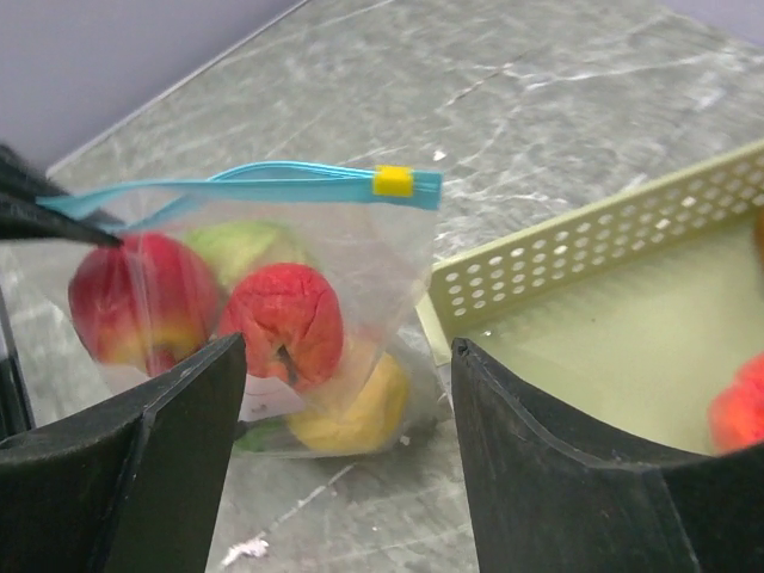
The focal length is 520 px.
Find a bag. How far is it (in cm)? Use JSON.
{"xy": [276, 251], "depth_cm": 24.7}
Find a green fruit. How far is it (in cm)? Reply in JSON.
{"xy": [241, 245], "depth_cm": 24.5}
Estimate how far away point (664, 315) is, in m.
0.36
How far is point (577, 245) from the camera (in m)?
0.34
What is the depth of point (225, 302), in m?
0.26
